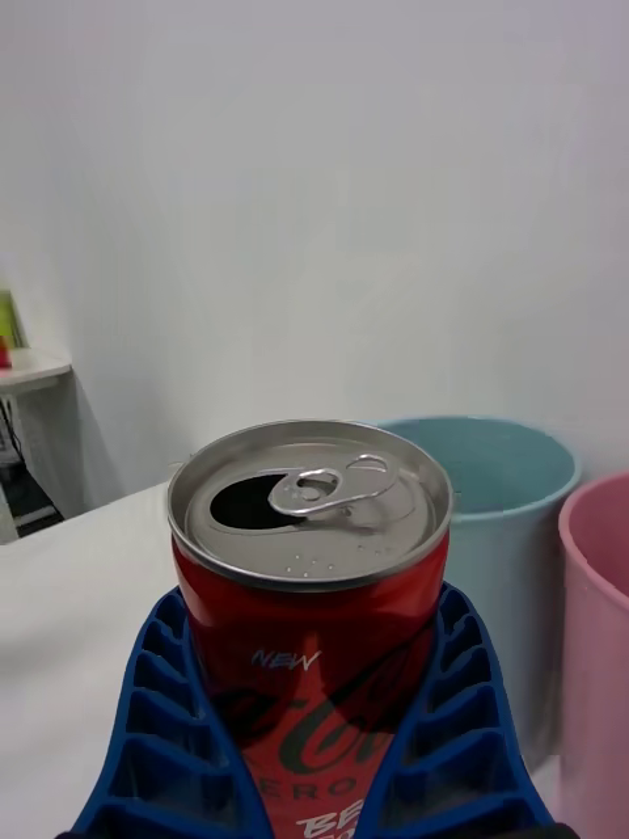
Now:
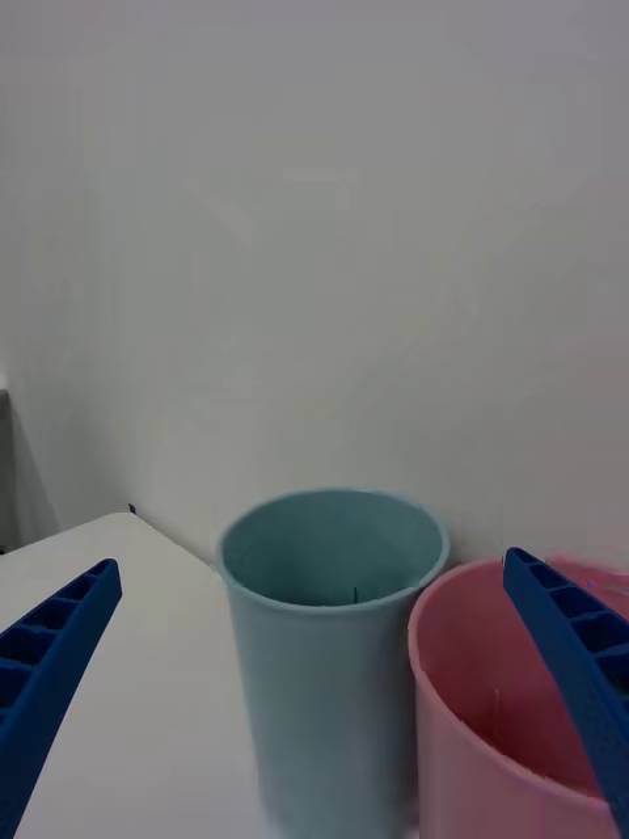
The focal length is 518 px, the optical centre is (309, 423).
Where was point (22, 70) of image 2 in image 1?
[80, 19]
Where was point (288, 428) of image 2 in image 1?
[376, 356]
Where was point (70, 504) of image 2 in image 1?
[135, 467]
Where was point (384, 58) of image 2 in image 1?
out of view
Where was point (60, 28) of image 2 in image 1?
out of view
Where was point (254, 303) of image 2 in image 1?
[338, 226]
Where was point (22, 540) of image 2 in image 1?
[87, 510]
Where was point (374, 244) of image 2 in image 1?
[480, 136]
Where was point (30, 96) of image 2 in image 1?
[88, 46]
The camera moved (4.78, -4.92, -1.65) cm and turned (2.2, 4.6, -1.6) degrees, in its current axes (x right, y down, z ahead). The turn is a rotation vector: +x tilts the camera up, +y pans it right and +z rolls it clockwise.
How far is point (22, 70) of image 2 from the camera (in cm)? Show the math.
Same point in image 1: (80, 19)
Lens distortion: too large to triangulate
Depth ≈ 78.4 cm
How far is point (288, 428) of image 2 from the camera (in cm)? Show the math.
Same point in image 1: (376, 356)
Lens distortion: small
With the camera's turn undone = (376, 356) rotated by (-2.2, -4.6, 1.6) degrees = (335, 378)
Parallax in y = 378 - 428 = -50 px
Pixels from centre = 378 - 423 = -45 px
Depth = (focal length · move down - pixels from centre · move ahead) / parallax = (518 · (-4.92) - (-45) · (-1.65)) / (-50) = (-2548.56 - 74.25) / (-50) = -2622.81 / (-50) = 52.5 cm
